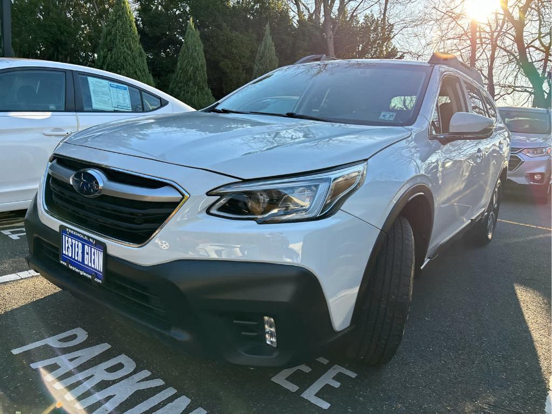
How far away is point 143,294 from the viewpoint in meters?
1.95

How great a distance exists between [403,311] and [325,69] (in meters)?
2.01

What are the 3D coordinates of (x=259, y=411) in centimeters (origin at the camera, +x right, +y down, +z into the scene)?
(-7, 87, 201)

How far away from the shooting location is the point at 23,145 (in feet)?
13.3

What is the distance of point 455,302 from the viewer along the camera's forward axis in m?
3.40

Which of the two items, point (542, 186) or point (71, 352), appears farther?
point (542, 186)

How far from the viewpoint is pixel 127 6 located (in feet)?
43.2

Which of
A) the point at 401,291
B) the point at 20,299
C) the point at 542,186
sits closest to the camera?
the point at 401,291

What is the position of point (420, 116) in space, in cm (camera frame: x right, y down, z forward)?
(84, -53, 276)

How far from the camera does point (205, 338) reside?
5.99ft

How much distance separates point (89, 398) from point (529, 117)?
953 centimetres

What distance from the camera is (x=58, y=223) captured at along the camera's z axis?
2.20 metres

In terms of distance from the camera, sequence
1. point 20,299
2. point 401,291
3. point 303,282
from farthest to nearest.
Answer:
point 20,299 > point 401,291 > point 303,282

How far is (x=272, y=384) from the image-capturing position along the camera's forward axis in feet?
7.19

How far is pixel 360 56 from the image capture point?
25609mm

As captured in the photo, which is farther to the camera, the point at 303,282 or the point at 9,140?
the point at 9,140

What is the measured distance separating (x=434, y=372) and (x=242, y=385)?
101 cm

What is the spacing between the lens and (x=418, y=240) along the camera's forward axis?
276 cm

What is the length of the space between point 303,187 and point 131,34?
42.8ft

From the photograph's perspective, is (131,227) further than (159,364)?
No

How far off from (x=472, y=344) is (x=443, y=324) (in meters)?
0.25

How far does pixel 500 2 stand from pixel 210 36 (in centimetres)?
1315

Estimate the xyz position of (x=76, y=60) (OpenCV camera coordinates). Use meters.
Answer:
(-10.17, -7.47, 24.06)
